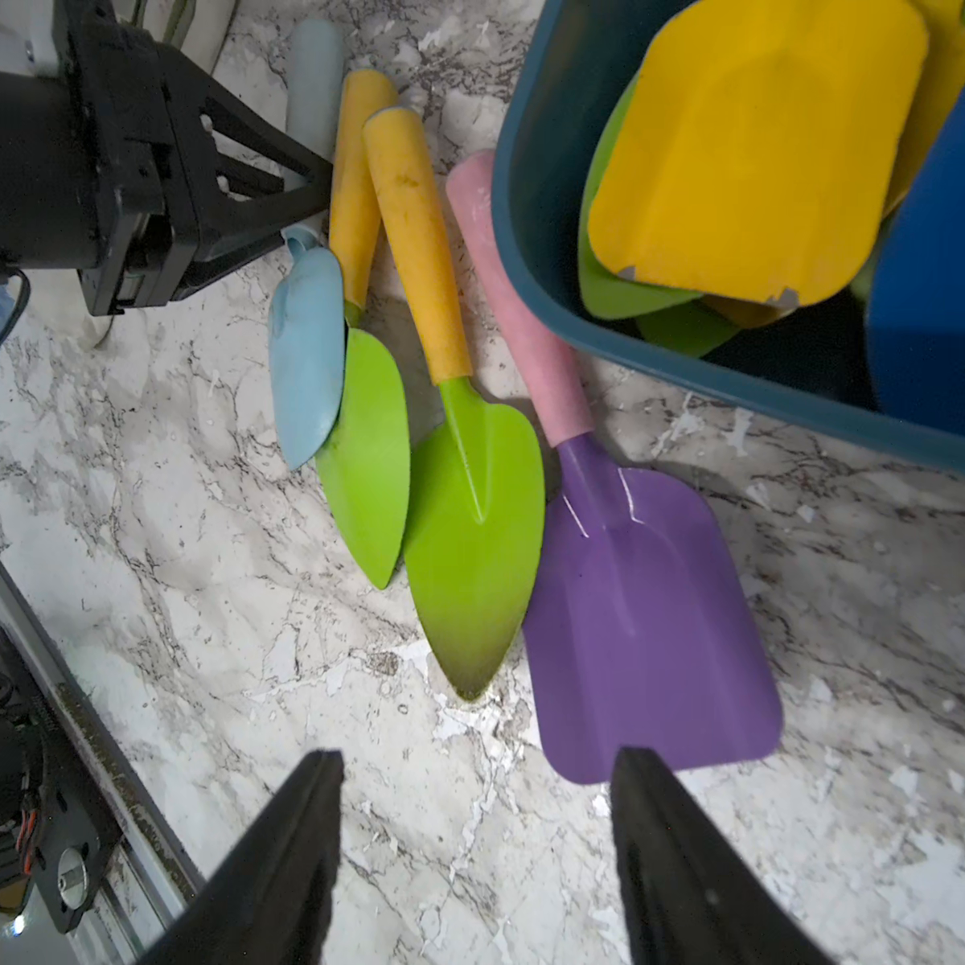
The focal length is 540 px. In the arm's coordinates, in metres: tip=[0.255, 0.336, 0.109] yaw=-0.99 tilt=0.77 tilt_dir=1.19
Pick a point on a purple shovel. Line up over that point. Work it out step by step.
Purple shovel: at (649, 671)
Going straight down, the gripper lands at: (602, 686)
Error right in the picture ≈ 0.015 m
Error up in the picture ≈ 0.006 m
Picture right, in the arm's axes = (cos(yaw), sin(yaw)) = (cos(-0.99), sin(-0.99)) = (0.549, -0.836)
Picture up, in the arm's axes = (-sin(yaw), cos(yaw)) = (0.836, 0.549)
Move = error right · picture right + error up · picture up = 0.015 · (0.549, -0.836) + 0.006 · (0.836, 0.549) = (0.013, -0.009) m
Goal = tip + move = (0.255, 0.336) + (0.013, -0.009) = (0.268, 0.327) m
Distance to move = √(0.013² + (-0.009)²) = 0.016 m
Lined up before moving (within 0.02 m)? 0.016 < 0.02, so yes
